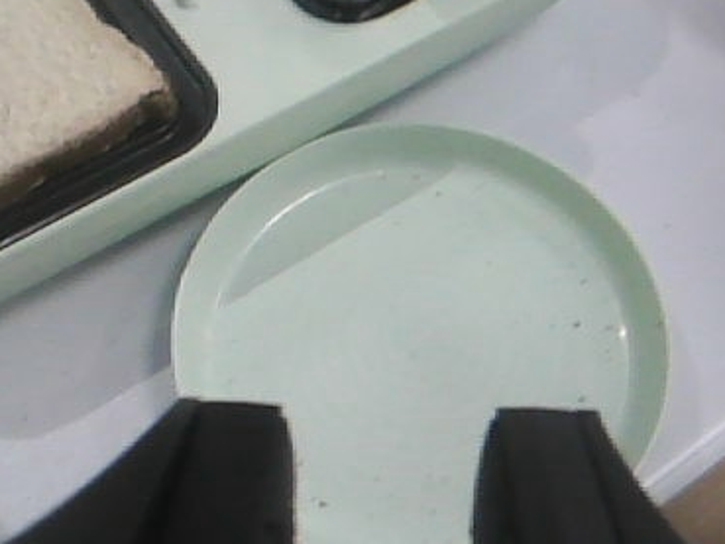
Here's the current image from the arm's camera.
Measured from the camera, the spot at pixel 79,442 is 36.0 centimetres away.
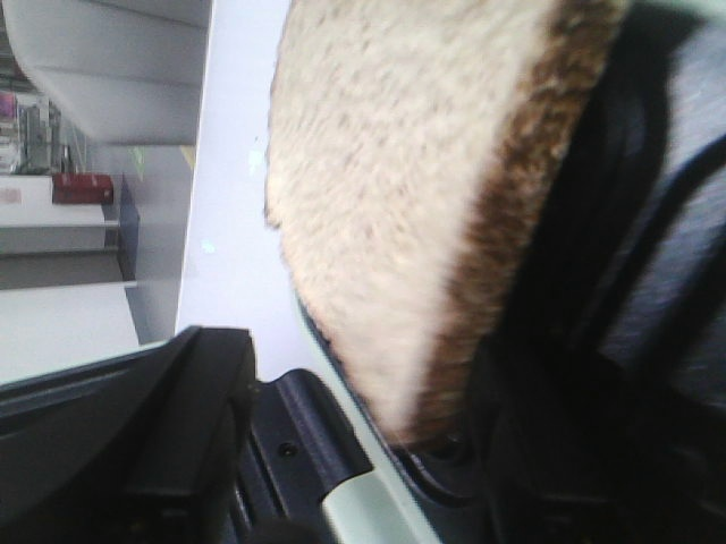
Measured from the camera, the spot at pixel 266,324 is 41.2 centimetres away.
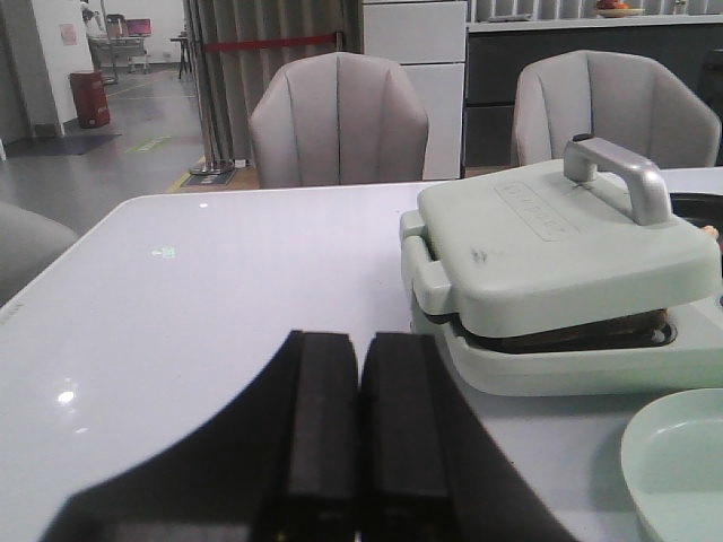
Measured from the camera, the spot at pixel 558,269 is 35.0 centimetres away.
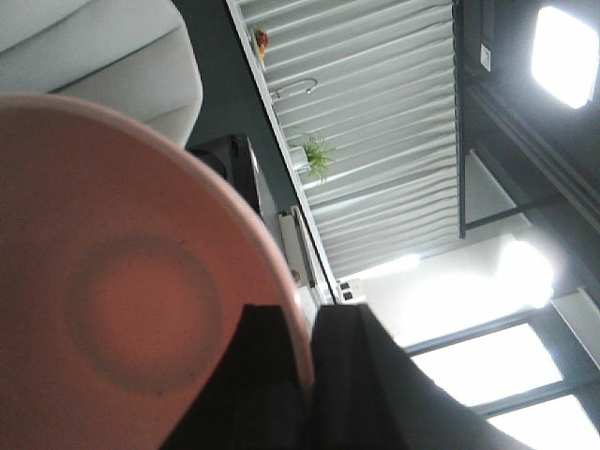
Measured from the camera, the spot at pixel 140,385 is 17.3 centimetres away.
